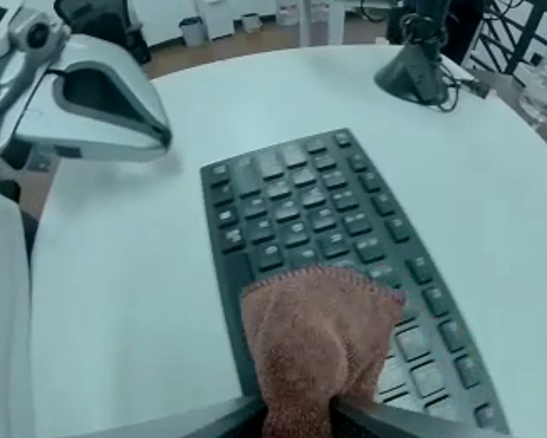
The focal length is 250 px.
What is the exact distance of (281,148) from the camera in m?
0.20

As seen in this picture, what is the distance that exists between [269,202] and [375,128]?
0.15 metres

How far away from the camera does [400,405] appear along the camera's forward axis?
8.8 centimetres

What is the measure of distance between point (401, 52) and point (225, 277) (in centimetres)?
31.5

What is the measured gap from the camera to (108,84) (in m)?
0.17

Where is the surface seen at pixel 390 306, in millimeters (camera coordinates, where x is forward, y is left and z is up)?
(106, -55, -40)

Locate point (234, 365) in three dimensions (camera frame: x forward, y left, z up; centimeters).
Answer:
(12.6, 2.4, -8.1)

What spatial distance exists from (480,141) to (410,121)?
81 millimetres

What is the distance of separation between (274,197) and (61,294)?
185mm

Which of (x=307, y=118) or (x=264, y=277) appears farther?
(x=307, y=118)

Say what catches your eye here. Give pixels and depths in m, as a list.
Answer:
- keyboard [319,229]: 0.150 m
- cloth [312,356]: 0.091 m

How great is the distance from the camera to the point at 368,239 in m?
0.14

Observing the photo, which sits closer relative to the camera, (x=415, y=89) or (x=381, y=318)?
(x=381, y=318)

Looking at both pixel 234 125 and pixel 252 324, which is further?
pixel 234 125

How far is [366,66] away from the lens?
0.33 m

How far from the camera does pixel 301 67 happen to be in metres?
0.34

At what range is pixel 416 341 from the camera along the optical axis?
10.4 centimetres

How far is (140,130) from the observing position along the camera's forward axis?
169 millimetres
